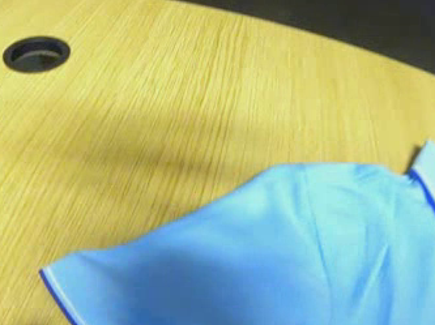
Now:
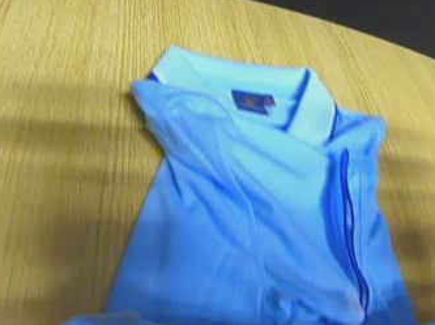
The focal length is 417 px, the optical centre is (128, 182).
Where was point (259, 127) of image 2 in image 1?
out of view
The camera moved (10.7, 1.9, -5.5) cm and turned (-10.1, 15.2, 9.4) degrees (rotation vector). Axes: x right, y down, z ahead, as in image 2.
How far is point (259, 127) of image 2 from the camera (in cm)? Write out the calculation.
Same point in image 1: out of view, so can't triangulate
Depth ≈ 31.4 cm
